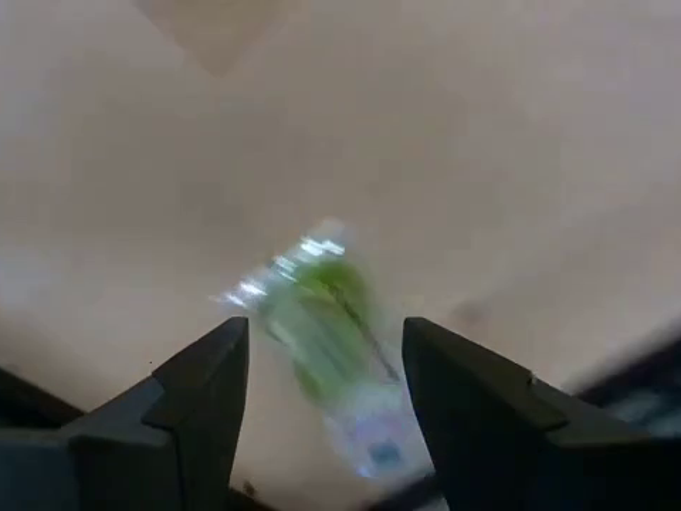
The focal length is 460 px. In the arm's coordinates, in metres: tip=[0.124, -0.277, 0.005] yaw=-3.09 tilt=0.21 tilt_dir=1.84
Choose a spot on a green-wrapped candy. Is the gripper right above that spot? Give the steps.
Green-wrapped candy: at (324, 320)
Where the gripper would land: (324, 288)
Error right in the picture ≈ 0.000 m
Error up in the picture ≈ -0.011 m
Picture right, in the arm's axes = (cos(yaw), sin(yaw)) = (cos(-3.09), sin(-3.09)) = (-0.999, -0.052)
Picture up, in the arm's axes = (-sin(yaw), cos(yaw)) = (0.052, -0.999)
Move = error right × picture right + error up × picture up = 0.000 × (-0.999, -0.052) + (-0.011) × (0.052, -0.999) = (-0.001, 0.011) m
Goal = tip + move = (0.124, -0.277) + (-0.001, 0.011) = (0.123, -0.266) m
Length of the move = √((-0.001)² + 0.011²) = 0.011 m
Lined up (within 0.02 m)? 0.011 < 0.02, so yes
